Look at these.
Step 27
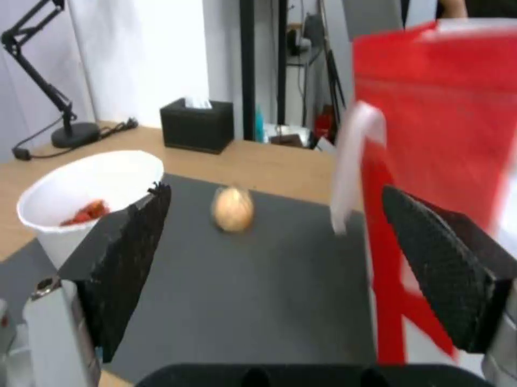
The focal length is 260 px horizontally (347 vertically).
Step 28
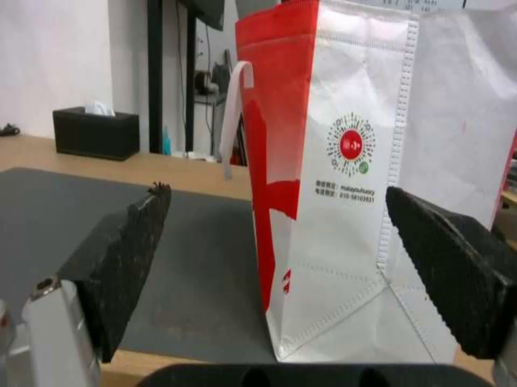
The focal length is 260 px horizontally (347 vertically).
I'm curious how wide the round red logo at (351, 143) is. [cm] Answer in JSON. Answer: {"result_cm": 2.2}
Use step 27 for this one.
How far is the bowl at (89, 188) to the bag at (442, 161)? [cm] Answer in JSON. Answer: {"result_cm": 61.4}
